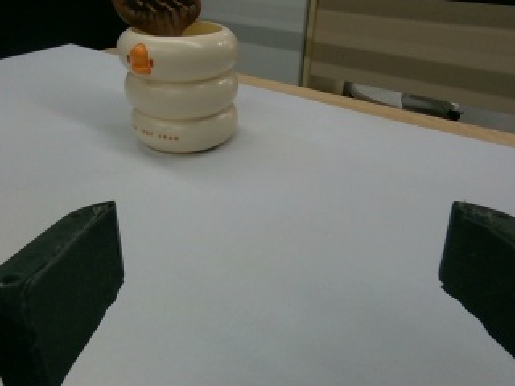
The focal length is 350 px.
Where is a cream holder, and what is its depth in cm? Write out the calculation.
Location: (182, 79)
Edge pixels: (176, 37), (189, 152)
Size in the image = sqrt((189 - 176)**2 + (152 - 37)**2) = 116 px
True size ~ 9.4 cm
Distance = focal length * true size / size in the image = 350 * 9.4 / 116 = 28.4 cm
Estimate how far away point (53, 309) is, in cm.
6.3
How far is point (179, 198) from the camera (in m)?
0.27
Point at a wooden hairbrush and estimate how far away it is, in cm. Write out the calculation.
Location: (163, 18)
Edge pixels: (121, 18), (195, 18)
Size in the image = 195 - 121 = 74 px
True size ~ 6.1 cm
Distance = focal length * true size / size in the image = 350 * 6.1 / 74 = 28.9 cm
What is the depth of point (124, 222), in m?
0.24
